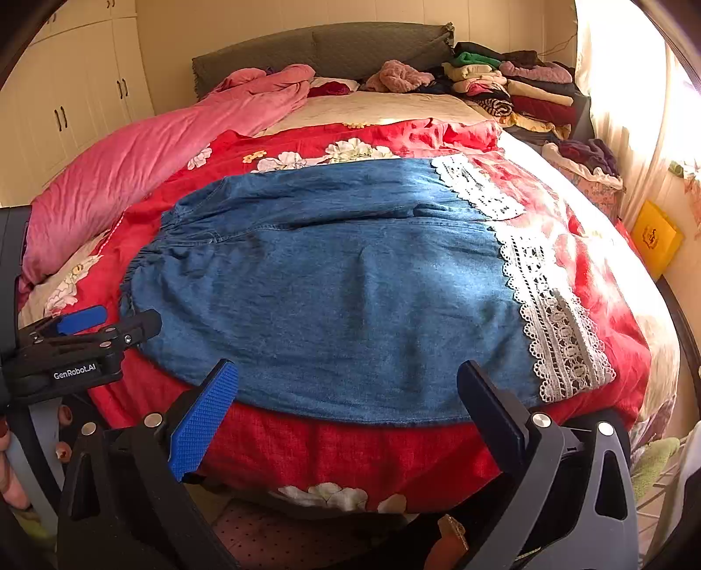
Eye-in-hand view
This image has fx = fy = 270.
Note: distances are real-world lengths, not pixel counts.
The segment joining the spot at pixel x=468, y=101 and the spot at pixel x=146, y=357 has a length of 187.4cm.
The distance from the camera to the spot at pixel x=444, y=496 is 15.3cm.
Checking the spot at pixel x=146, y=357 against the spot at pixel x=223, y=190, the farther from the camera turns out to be the spot at pixel x=223, y=190.
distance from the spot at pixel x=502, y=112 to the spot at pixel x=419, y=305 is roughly 166.8cm
